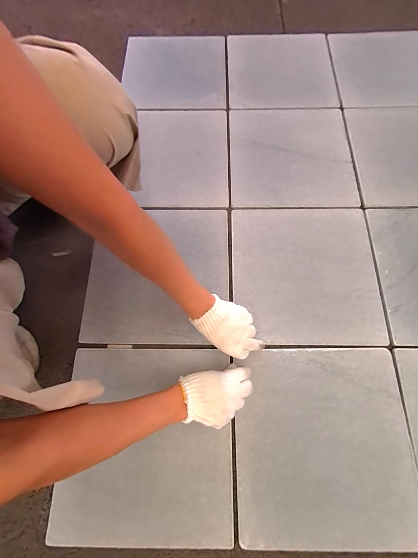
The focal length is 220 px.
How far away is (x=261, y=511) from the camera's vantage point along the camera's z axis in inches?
14.33

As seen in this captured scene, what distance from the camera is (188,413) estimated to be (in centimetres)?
33.1

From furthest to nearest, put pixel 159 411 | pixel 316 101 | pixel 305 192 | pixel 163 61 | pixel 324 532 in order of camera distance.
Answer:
pixel 163 61 > pixel 316 101 > pixel 305 192 > pixel 324 532 > pixel 159 411

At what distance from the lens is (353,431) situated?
0.391 metres

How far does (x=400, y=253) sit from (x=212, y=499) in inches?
23.75

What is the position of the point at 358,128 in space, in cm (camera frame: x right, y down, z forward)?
(38.9, -39.1, 57.3)

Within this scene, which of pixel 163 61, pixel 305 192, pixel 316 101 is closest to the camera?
pixel 305 192

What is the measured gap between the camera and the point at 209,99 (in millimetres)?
617

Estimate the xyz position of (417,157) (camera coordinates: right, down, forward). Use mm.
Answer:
(528, -307, 559)

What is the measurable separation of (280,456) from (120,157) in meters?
0.530

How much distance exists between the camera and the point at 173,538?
354mm

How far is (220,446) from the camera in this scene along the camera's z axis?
15.43 inches

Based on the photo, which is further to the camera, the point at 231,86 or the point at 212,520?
the point at 231,86

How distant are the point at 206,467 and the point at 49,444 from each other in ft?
0.906

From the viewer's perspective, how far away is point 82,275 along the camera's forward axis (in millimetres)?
502

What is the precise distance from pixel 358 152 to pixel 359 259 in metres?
0.300

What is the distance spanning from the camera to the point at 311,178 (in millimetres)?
539

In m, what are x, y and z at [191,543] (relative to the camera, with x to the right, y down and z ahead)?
(-0.029, 0.426, 0.355)

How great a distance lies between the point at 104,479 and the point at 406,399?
0.563 m

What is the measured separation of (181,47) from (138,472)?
3.605 feet

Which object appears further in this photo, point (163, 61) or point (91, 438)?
point (163, 61)

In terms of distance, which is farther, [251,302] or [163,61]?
[163,61]

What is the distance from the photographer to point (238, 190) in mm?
533
